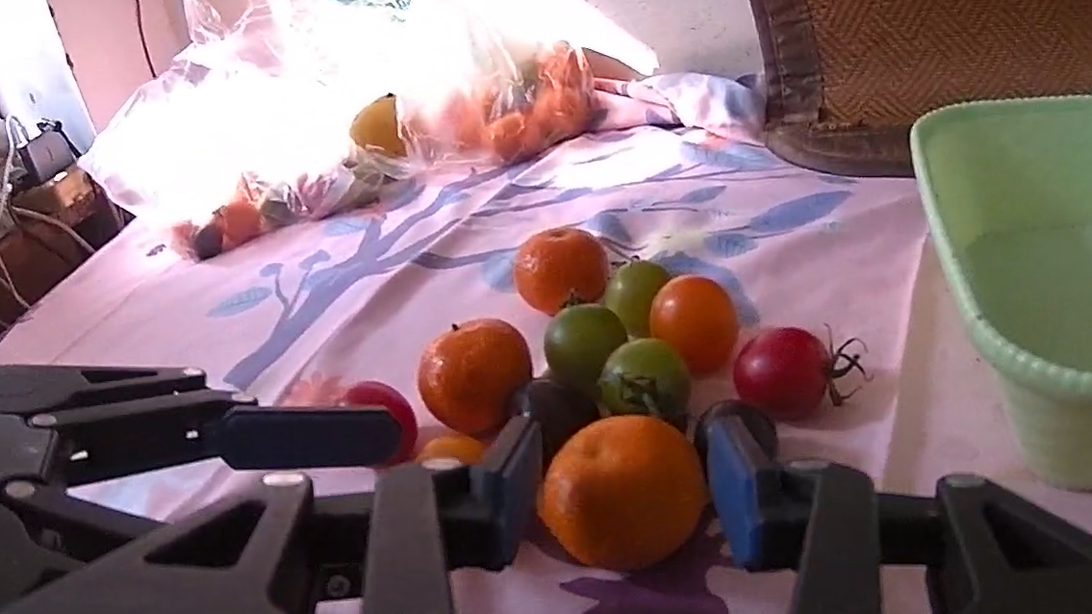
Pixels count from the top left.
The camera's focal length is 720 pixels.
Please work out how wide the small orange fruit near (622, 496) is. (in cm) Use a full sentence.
For the small orange fruit near (622, 496), the width is 4.0 cm.
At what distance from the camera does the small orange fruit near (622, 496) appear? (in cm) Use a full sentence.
Seen from the camera, the small orange fruit near (622, 496) lies at a depth of 16.1 cm.
